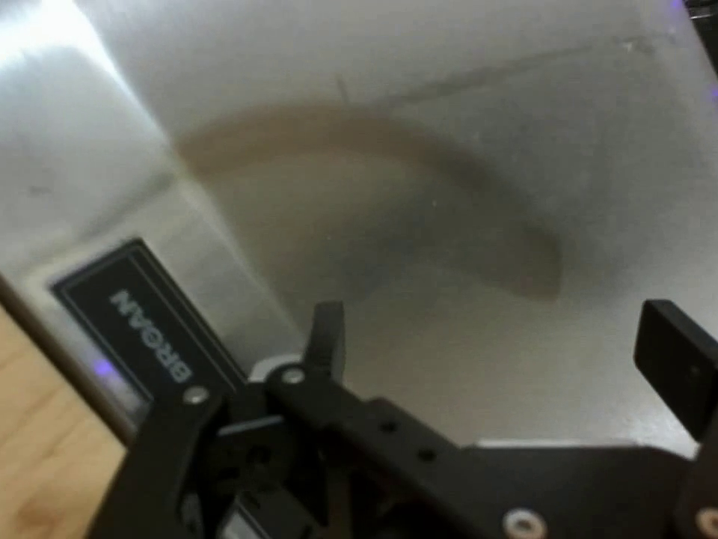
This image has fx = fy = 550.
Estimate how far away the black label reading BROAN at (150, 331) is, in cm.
15.7
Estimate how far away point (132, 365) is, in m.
0.141
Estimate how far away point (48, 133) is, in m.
0.144
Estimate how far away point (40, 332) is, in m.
0.129
